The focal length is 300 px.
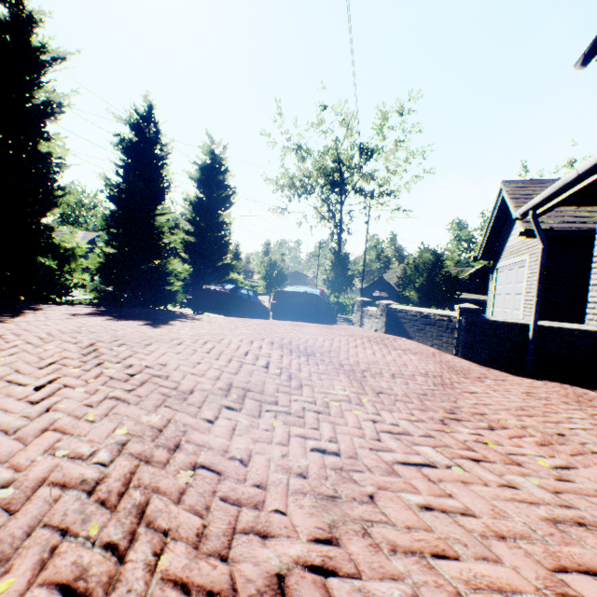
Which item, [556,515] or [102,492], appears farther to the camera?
[556,515]

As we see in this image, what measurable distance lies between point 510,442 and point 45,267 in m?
12.3

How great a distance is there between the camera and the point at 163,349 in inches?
180

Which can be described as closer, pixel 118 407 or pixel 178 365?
pixel 118 407

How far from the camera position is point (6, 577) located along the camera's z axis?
48.6 inches

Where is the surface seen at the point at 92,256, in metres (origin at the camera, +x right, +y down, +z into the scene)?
(-10.54, -2.17, 15.29)

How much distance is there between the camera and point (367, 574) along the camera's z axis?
1.43 meters

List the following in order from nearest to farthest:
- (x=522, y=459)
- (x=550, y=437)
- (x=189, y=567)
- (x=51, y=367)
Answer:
(x=189, y=567), (x=522, y=459), (x=550, y=437), (x=51, y=367)

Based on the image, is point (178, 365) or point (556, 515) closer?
point (556, 515)

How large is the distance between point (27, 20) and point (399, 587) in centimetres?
1632

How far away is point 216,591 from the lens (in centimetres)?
128

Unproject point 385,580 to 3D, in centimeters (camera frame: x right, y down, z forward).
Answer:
(41, 133, 140)

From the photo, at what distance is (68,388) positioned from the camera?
2.96 meters

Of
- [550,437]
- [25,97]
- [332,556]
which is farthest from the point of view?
[25,97]

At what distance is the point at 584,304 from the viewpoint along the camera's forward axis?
8.02m

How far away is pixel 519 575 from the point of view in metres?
1.50

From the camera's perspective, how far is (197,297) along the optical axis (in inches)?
488

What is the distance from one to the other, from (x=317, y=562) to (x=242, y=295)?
40.7 ft

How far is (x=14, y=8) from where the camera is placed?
31.5ft

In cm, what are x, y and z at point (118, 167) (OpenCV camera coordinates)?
(-904, -656, 1495)

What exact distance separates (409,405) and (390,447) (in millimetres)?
1124

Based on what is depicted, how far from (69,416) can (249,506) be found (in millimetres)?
1778

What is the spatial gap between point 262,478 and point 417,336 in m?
6.36
